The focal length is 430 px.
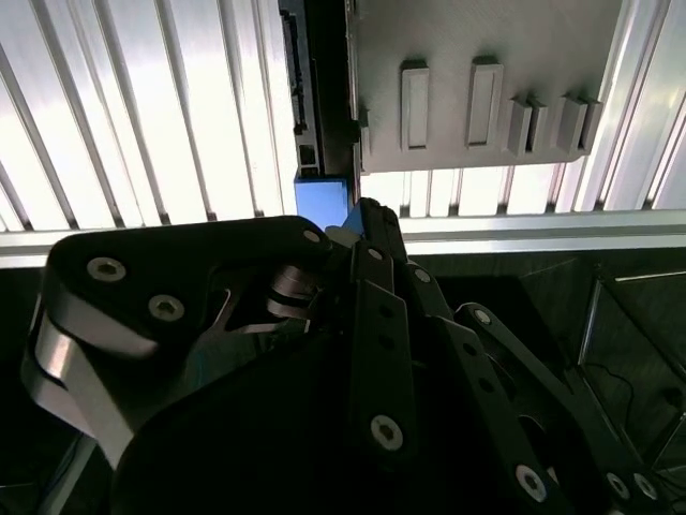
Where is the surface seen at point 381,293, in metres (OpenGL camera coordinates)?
(0.009, -0.009, -0.099)

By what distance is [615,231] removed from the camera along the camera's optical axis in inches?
14.03

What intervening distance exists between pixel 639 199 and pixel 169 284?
0.38 metres

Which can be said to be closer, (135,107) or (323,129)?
(323,129)

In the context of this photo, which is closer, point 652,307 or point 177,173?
point 177,173

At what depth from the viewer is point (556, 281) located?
1.39 meters

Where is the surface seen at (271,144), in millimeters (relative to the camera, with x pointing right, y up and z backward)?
(-53, 83, -317)

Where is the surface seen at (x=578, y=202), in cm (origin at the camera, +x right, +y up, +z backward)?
(19.2, 4.3, -34.2)

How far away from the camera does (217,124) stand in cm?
31.0

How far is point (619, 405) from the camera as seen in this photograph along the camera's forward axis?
5.324ft

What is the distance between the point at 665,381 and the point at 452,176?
171.9cm

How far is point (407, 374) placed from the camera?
0.258ft

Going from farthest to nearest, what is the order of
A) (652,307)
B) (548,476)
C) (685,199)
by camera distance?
(652,307)
(685,199)
(548,476)

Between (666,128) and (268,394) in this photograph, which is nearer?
(268,394)

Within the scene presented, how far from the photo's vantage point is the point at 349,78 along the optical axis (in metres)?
0.15

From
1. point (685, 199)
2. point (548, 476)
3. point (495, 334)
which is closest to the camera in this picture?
point (548, 476)

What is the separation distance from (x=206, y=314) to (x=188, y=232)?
2.4 cm

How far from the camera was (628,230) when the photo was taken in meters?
0.36

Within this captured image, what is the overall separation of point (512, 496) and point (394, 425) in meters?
0.02

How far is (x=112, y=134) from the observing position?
31.4 cm

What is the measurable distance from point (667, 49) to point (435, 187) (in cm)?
17.4

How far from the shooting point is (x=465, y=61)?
0.28 metres

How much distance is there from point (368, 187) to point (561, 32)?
0.16 metres
